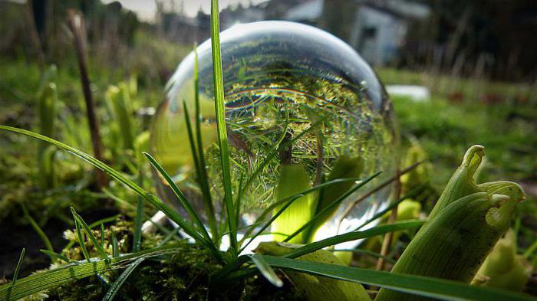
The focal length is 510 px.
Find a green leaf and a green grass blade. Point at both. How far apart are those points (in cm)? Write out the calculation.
Green leaf: at (200, 152), depth ≈ 15.3 cm
Green grass blade: at (321, 246), depth ≈ 13.5 cm
Gap in the image plane ≈ 4.2 cm
Depth gap = 15.3 − 13.5 = 1.8 cm
Straight-line distance = √(gap in the image plane² + depth gap²) = √(4.2² + 1.8²) = 4.6 cm
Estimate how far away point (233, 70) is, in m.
0.165
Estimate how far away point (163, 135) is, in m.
0.194
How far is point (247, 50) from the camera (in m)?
0.172
